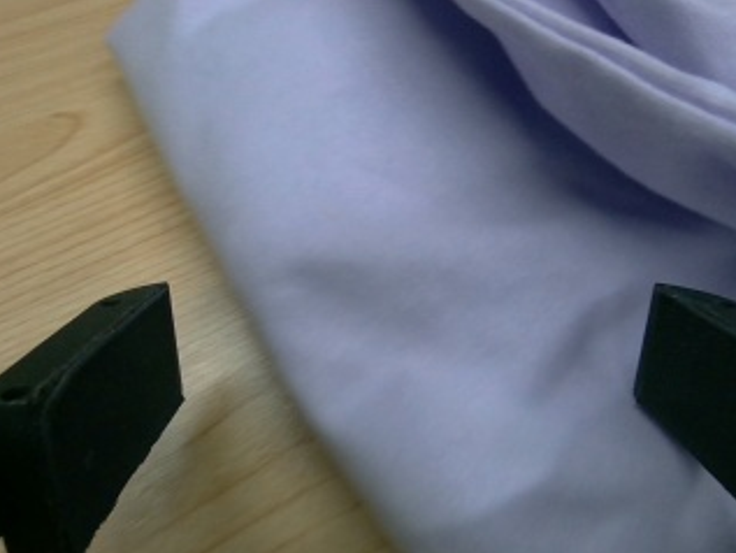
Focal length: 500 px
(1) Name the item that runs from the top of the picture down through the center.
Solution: A piece of fabric
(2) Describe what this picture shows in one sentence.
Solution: A close-up shows a pale lavender cloth with folds lying on a light wood-grain surface, with two black gripper jaws at the left and right edges.
(3) What's the distance to the spot at (509, 370) from the camera position (cm)?
Solution: 9.2 cm.
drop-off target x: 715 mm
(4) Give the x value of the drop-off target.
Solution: 715 mm
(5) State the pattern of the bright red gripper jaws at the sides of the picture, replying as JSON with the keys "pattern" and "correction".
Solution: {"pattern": null, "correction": "The gripper jaws are black, not bright red, and no pattern is visible on them."}
